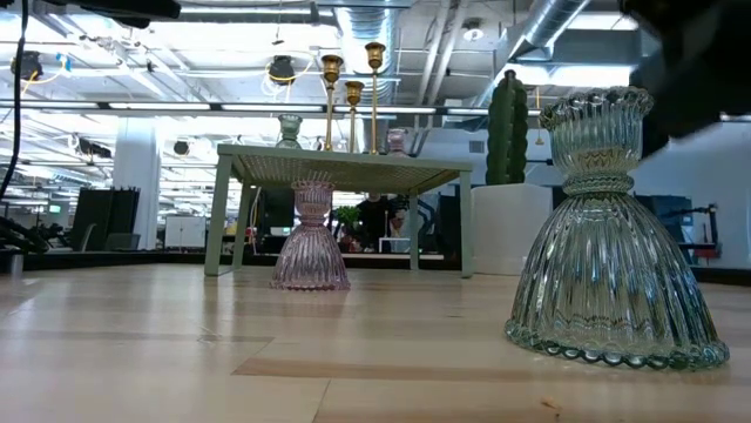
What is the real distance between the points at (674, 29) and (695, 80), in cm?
7.9
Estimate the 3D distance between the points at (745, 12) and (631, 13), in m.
0.076
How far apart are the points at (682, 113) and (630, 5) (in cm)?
10.8
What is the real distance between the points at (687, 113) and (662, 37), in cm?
9.8
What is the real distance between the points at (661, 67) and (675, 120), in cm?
5.0
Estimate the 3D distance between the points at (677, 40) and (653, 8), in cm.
3.0
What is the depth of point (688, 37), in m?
0.223
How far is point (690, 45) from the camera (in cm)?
22.0
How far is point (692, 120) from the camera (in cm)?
22.3
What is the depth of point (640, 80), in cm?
25.1
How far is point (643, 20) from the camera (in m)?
0.265
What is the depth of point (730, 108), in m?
0.211
